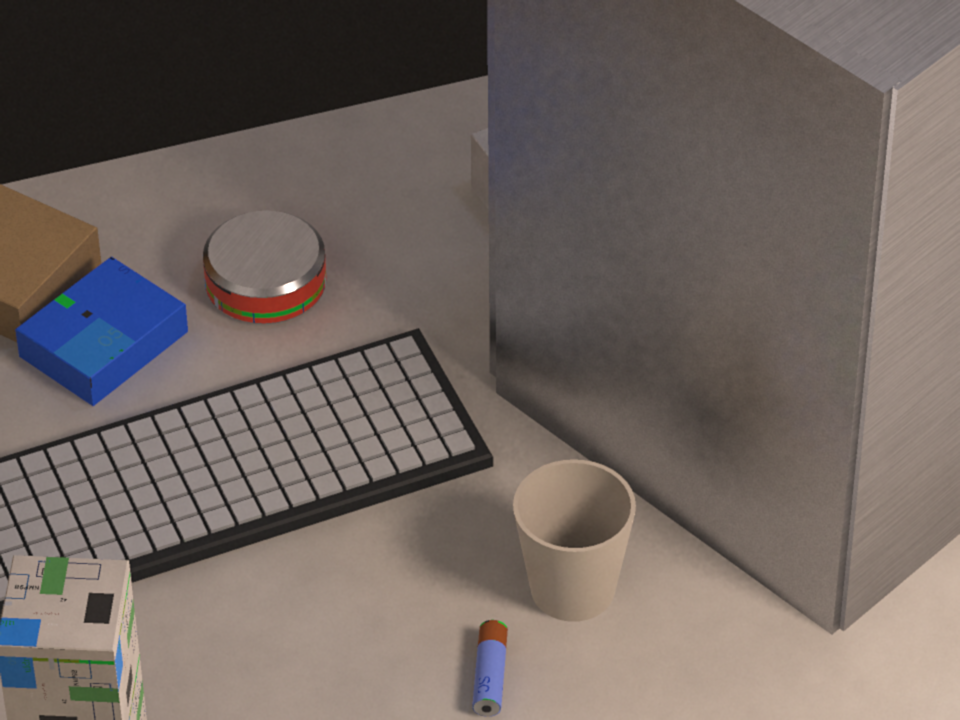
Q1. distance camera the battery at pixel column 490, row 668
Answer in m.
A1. 2.40m

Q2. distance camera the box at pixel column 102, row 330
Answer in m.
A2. 2.59m

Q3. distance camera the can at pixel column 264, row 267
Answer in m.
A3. 2.62m

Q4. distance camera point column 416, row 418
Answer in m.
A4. 2.55m

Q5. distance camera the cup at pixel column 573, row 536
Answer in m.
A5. 2.47m

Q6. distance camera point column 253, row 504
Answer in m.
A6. 2.50m

